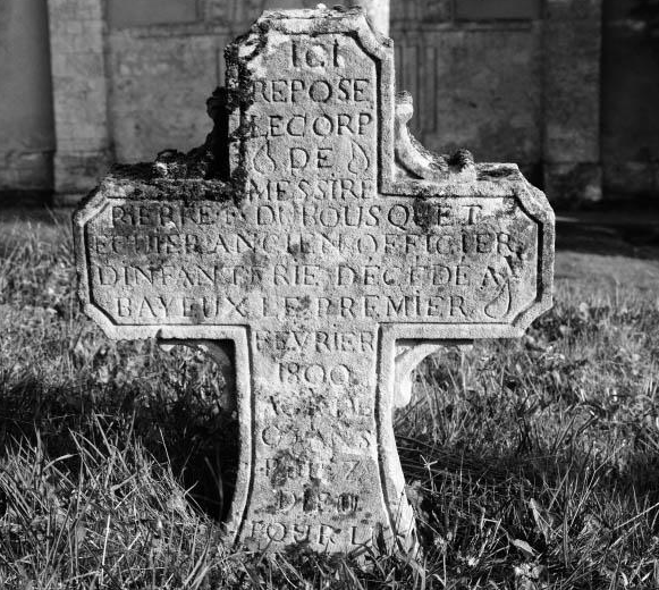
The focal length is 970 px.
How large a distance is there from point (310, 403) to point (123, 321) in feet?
2.00

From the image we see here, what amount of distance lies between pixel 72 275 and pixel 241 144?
3112 millimetres

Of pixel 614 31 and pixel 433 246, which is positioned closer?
pixel 433 246

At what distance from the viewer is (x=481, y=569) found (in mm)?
2702

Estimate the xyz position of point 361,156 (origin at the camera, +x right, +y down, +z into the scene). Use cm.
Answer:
(9, -39, 275)

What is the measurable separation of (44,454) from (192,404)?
0.70m

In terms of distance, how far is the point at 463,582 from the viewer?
2.67 m

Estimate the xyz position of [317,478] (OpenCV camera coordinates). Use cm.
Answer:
(-4, 56, 293)

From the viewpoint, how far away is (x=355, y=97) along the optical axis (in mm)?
2714

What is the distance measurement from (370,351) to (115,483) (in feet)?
2.94

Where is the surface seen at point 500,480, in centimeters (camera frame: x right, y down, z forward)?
(56, 61, 319)

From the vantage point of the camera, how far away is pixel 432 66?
1144cm

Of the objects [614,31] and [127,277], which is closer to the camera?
[127,277]

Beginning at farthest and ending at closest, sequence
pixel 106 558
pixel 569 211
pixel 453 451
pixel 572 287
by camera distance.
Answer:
pixel 569 211 > pixel 572 287 > pixel 453 451 > pixel 106 558

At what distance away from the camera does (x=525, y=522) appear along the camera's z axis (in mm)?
2960

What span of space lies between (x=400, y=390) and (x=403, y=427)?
0.67 m

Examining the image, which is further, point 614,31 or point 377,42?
point 614,31

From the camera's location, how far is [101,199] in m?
2.81

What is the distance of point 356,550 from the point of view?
114 inches

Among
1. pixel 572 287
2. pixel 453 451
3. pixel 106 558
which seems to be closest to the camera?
pixel 106 558

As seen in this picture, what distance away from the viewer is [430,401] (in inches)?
147

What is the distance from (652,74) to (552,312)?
23.8 feet

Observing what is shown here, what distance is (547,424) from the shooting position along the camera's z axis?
11.7 feet
